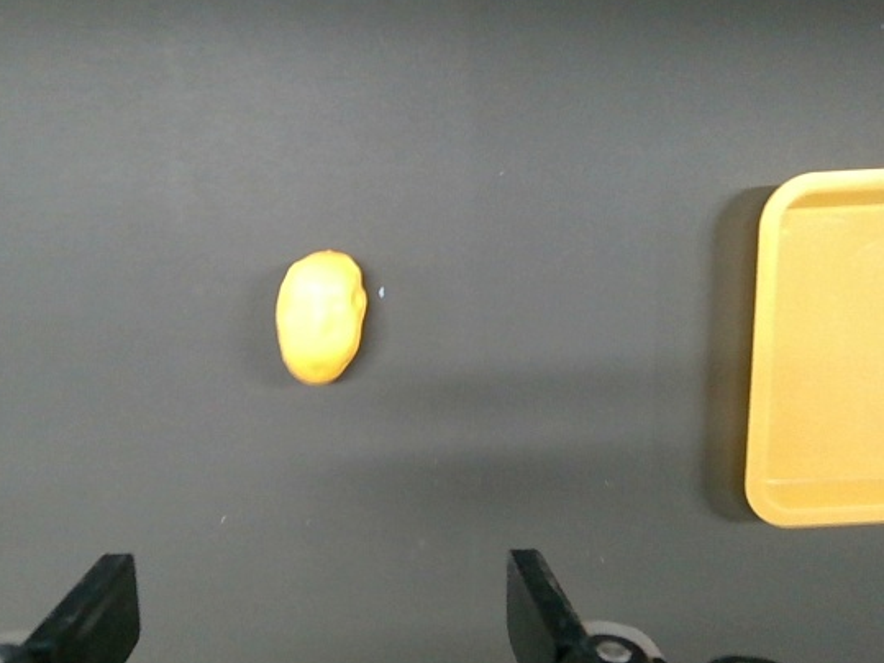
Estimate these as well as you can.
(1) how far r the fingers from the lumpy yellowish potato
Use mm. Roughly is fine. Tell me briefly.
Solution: It's 274 mm.
